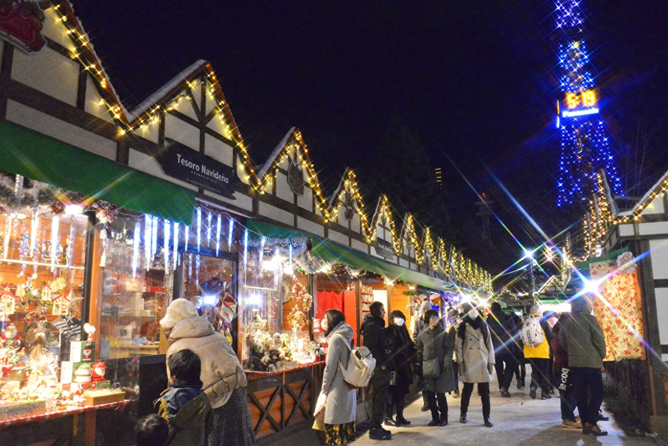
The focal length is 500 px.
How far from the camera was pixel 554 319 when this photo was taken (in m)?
13.3

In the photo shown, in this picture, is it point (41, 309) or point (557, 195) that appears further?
point (557, 195)

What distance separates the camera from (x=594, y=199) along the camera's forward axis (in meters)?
13.1

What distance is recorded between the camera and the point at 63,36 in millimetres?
4953

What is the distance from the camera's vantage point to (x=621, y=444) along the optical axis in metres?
6.76

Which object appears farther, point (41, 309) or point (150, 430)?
point (41, 309)

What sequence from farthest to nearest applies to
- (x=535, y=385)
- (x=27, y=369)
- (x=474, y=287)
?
1. (x=474, y=287)
2. (x=535, y=385)
3. (x=27, y=369)

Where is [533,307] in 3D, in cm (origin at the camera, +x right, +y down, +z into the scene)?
(454, 191, 1144)

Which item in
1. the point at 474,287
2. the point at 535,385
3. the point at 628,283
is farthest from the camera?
the point at 474,287

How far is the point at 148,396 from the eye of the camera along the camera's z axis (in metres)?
5.46

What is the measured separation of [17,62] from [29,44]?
0.21 meters

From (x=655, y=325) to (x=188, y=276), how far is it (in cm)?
700

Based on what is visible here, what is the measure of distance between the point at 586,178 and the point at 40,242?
21133 mm

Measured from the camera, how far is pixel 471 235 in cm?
5600

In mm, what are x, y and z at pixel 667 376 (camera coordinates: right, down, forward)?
(4856, 2232, 7336)

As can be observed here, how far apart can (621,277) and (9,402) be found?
864cm

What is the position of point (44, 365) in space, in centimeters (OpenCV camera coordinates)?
(-261, 129, 455)

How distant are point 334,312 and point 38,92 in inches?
147

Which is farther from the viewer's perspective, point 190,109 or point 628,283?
point 628,283

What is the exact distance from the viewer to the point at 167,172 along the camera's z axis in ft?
20.0

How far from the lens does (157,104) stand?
611 centimetres

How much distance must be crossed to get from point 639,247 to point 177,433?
757 centimetres

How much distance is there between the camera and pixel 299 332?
9875 mm
